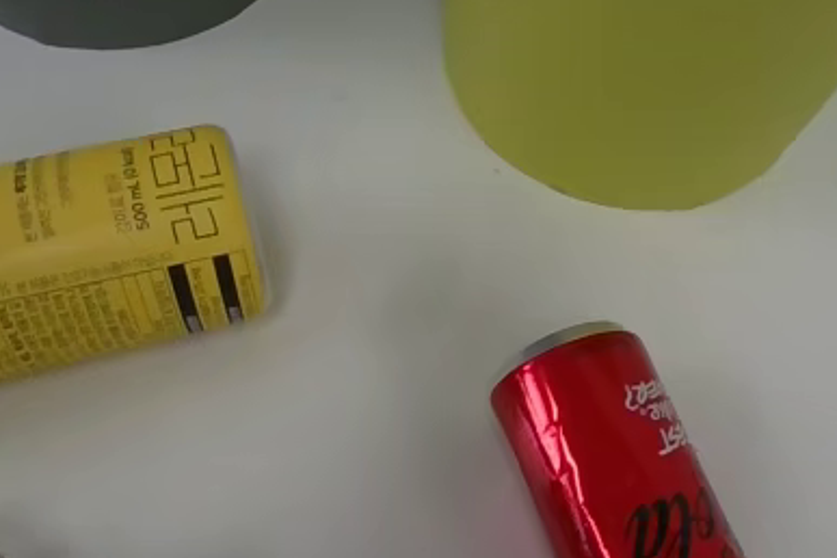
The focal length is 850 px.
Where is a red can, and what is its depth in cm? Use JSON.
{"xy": [628, 511], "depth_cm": 23.2}
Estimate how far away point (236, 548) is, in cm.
26.8
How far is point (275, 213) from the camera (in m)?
0.32
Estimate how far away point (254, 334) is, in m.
0.30
